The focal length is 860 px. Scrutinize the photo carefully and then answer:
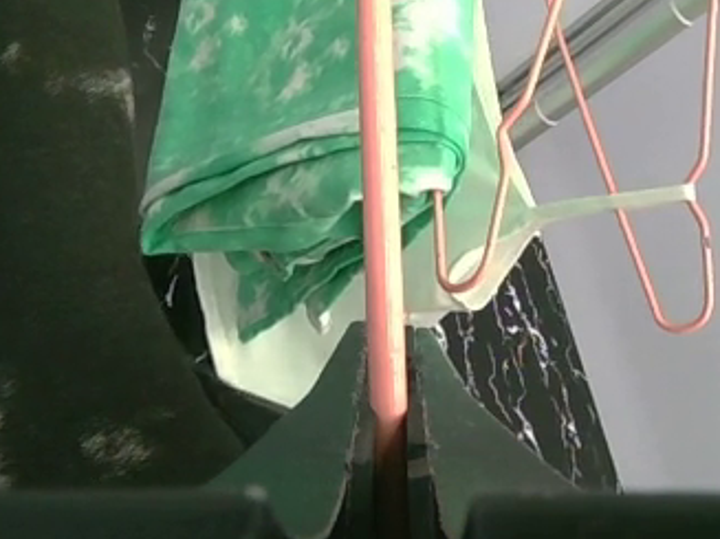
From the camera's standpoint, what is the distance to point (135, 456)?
175 millimetres

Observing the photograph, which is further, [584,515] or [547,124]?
[547,124]

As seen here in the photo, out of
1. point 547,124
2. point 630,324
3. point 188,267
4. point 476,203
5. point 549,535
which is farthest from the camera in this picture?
point 630,324

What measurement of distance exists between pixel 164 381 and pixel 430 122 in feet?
0.88

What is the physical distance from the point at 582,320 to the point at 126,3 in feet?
1.92

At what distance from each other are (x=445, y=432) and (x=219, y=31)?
46.3cm

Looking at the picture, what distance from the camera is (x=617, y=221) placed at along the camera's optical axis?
37.23 inches

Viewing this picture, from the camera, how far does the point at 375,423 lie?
10.0 centimetres

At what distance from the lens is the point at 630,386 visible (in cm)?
92.3

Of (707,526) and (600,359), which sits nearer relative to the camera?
(707,526)

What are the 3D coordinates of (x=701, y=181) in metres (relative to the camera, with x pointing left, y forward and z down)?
(-0.357, 0.874, -0.092)

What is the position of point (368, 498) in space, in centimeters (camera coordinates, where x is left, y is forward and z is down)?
(-0.1, 7.7, 2.0)

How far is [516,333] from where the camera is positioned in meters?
0.90

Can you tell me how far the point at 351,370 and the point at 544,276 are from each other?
2.886 ft

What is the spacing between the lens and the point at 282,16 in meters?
0.49

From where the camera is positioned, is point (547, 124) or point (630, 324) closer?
point (547, 124)

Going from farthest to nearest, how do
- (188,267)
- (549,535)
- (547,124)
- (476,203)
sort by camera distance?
(188,267) → (547,124) → (476,203) → (549,535)

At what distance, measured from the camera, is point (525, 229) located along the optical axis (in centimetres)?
53.1

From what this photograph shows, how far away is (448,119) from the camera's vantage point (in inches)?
16.77

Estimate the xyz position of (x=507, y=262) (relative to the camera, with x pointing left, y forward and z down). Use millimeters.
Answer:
(-96, 553, -4)

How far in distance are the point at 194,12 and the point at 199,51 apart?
2.7 centimetres

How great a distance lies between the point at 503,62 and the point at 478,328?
37.1 centimetres

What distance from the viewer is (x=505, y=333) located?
2.925ft
